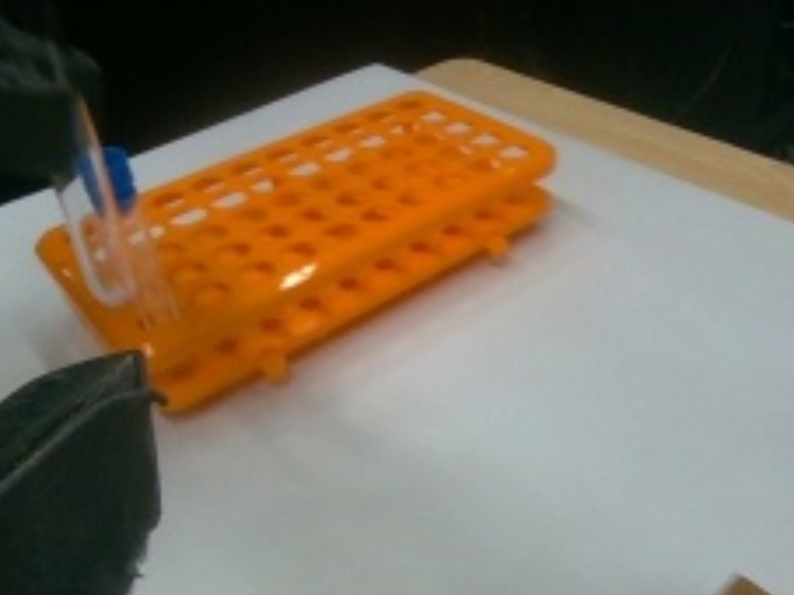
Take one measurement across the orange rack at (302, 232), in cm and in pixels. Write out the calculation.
Actual size ≈ 23.5 cm
Edge pixels: (97, 330), (551, 157)
Apparent size = √((551 − 97)² + (330 − 157)²) = 486 px
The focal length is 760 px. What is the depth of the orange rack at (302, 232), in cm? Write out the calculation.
Depth = focal length × actual size ÷ apparent size = 760 × 23.5 ÷ 486 = 36.7 cm
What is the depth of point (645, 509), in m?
0.282
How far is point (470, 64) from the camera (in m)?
0.680
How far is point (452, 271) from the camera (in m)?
0.406
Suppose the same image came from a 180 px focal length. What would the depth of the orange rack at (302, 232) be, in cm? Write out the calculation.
Depth = focal length × actual size ÷ apparent size = 180 × 23.5 ÷ 486 = 8.7 cm
